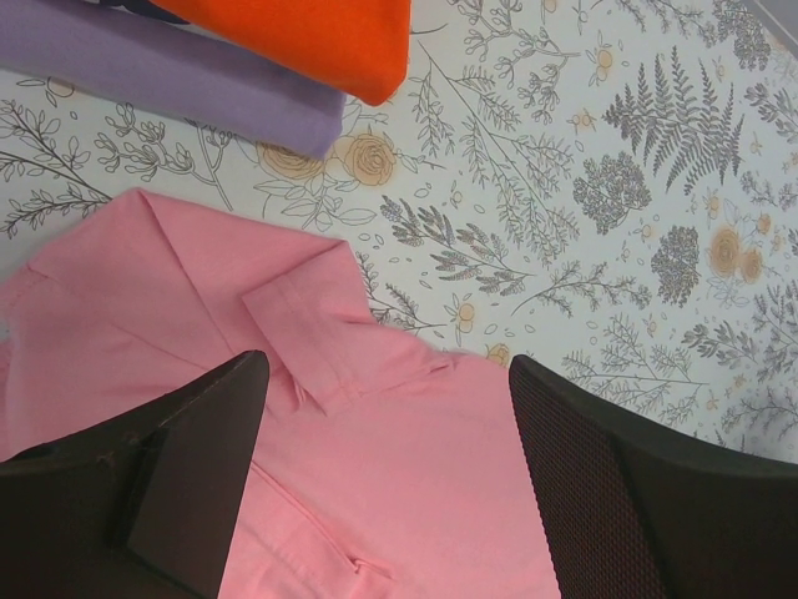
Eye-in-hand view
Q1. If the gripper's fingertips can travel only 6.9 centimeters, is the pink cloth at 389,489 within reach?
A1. No.

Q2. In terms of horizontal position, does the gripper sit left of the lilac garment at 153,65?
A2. No.

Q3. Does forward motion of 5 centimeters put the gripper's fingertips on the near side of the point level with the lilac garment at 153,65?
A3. Yes.

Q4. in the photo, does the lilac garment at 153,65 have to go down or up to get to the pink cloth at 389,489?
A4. Down.

